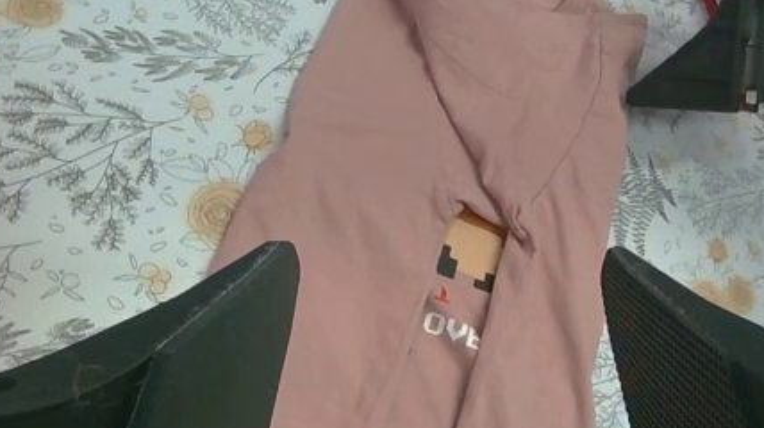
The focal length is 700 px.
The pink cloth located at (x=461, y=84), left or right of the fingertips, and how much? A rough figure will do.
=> right by 8 mm
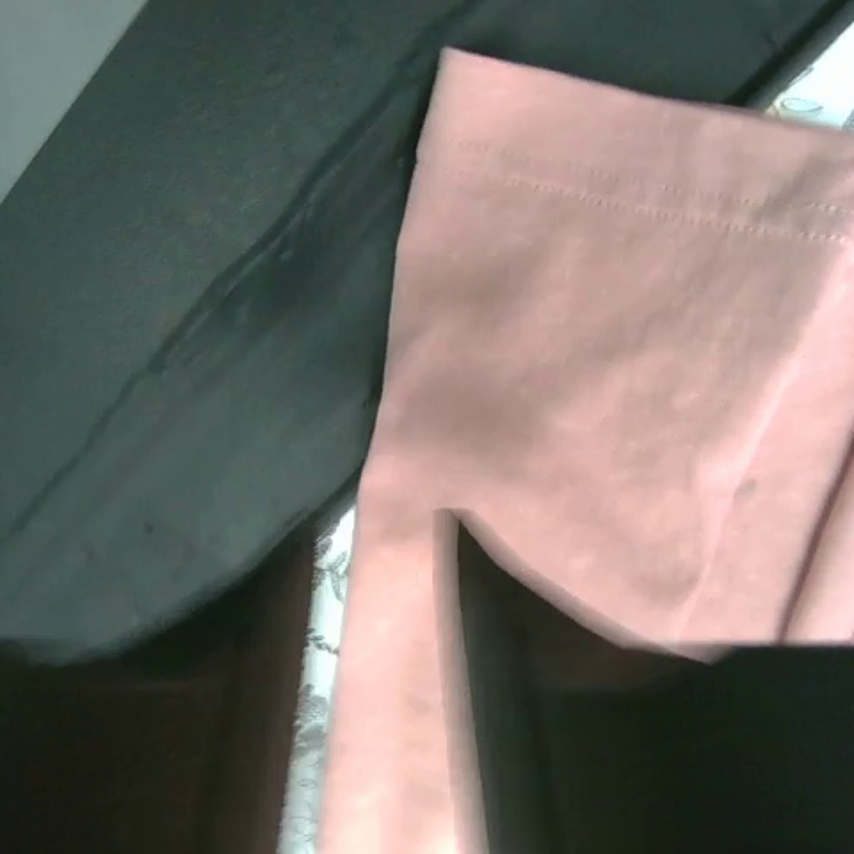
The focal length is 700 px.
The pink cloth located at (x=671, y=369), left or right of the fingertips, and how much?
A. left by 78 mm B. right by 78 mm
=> B. right by 78 mm
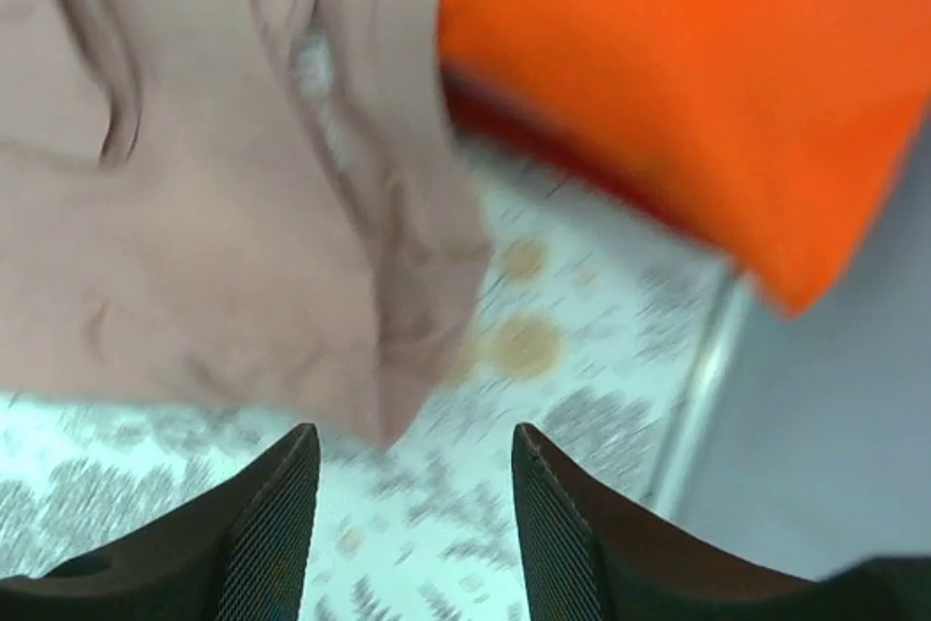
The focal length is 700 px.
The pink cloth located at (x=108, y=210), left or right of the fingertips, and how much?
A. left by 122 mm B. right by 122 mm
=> A. left by 122 mm
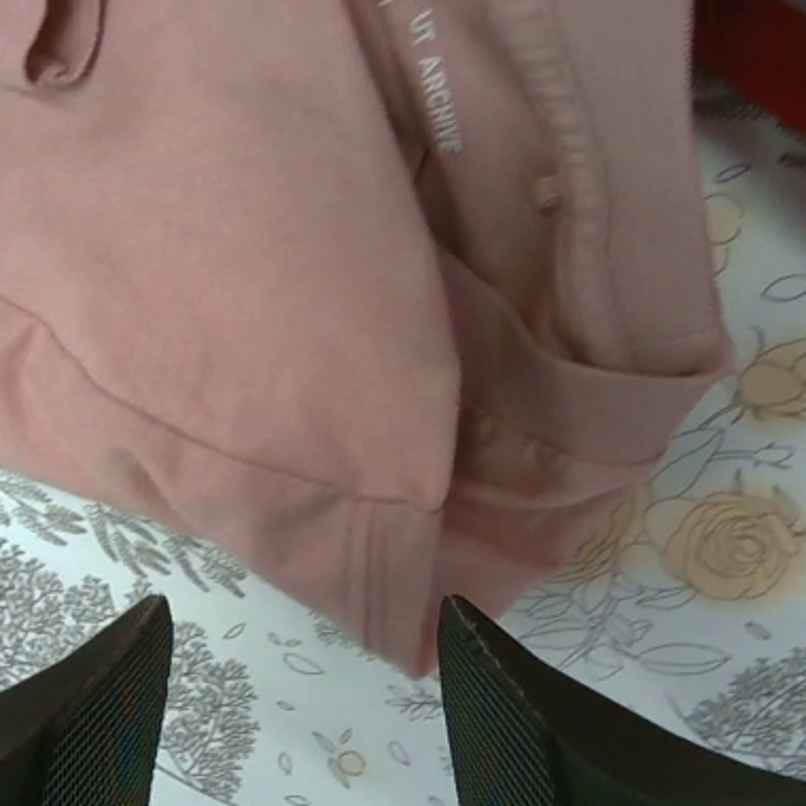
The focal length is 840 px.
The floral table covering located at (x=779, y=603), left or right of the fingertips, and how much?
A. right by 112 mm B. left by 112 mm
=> A. right by 112 mm
